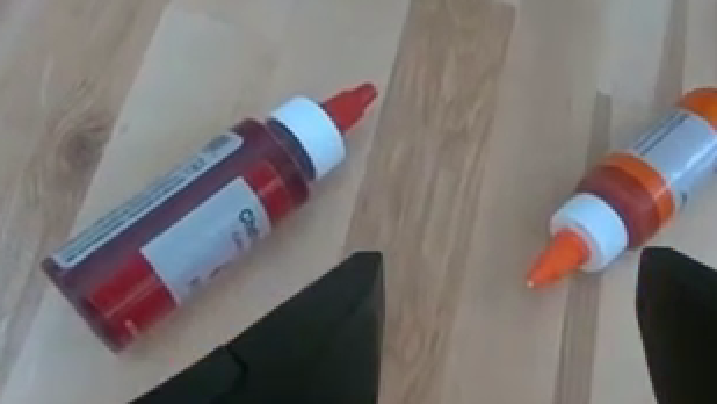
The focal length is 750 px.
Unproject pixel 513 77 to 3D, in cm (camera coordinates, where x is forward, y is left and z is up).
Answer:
(31.3, -6.7, 5.3)

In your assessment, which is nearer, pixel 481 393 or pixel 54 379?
pixel 54 379

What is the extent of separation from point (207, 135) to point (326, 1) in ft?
0.243

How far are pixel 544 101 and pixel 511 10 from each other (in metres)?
0.044

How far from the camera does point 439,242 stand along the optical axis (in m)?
0.286

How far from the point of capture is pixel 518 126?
1.008 ft

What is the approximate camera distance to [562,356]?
28.5 cm

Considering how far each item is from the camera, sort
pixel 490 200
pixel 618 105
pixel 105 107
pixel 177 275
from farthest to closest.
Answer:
pixel 618 105 > pixel 490 200 > pixel 105 107 > pixel 177 275

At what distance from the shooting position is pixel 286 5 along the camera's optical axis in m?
0.296

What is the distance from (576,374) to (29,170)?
20.7 cm

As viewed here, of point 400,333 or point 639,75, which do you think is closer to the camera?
point 400,333

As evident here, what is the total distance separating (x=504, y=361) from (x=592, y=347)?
0.038 m

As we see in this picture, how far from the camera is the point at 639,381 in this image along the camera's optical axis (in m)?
0.290

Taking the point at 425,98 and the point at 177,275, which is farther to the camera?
the point at 425,98

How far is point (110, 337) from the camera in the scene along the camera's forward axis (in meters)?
0.228

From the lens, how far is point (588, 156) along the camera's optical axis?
31.2 centimetres

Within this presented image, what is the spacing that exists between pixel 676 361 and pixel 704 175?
0.731ft

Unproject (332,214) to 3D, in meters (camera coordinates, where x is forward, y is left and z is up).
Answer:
(0.278, 0.008, -0.004)

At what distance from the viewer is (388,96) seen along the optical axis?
297mm

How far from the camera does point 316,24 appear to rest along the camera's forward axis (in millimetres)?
297

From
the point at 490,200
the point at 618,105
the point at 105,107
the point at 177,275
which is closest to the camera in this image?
the point at 177,275

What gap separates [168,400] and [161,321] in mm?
196

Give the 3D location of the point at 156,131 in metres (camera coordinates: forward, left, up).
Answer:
(0.272, 0.069, 0.025)
